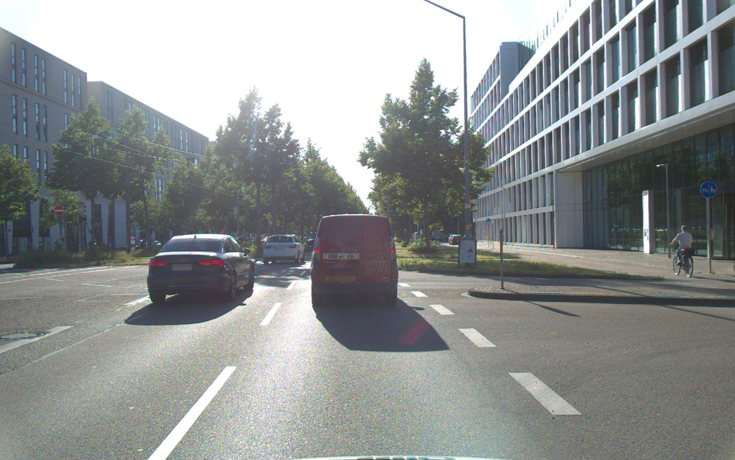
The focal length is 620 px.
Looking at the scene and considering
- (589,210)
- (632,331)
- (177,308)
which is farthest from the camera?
(589,210)

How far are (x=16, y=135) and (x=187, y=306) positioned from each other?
7436 centimetres

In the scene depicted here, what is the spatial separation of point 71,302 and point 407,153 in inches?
1013

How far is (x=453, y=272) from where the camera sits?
77.5ft

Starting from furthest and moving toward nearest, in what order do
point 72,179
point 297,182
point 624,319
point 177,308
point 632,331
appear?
point 297,182, point 72,179, point 177,308, point 624,319, point 632,331

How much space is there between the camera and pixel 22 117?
7584 cm

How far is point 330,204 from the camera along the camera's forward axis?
237 feet

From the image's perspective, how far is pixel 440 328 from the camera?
9.44 meters

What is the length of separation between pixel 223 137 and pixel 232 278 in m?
27.2

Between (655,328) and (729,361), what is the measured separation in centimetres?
216

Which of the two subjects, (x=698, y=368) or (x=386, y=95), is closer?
(x=698, y=368)

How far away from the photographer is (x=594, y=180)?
178 feet

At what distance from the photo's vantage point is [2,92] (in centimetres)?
7199

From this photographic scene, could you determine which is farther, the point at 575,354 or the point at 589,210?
the point at 589,210

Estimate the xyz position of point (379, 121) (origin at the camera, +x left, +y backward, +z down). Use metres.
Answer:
(-0.36, -40.70, -6.57)

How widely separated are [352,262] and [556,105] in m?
47.3

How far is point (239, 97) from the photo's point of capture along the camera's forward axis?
40.8 m

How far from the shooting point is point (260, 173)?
39554 mm

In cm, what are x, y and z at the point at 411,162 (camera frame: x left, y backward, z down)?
(-231, -3791, -373)

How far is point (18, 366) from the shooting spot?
23.2 ft

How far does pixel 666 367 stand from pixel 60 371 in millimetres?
6692

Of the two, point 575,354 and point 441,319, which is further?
point 441,319

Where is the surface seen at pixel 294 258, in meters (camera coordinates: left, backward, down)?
(3.75, -29.16, 1.46)
